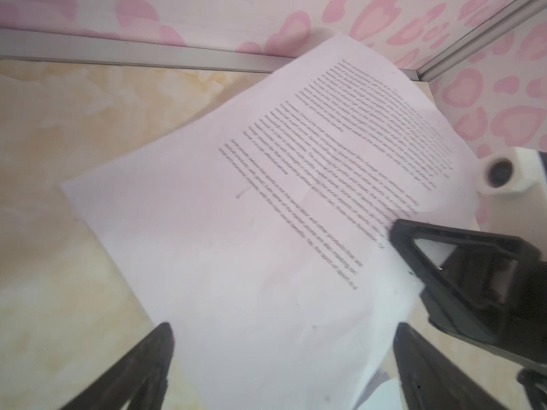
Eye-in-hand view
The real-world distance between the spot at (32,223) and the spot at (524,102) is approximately 690mm.
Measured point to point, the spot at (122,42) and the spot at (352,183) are 200mm apart.
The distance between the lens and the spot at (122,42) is 177mm.
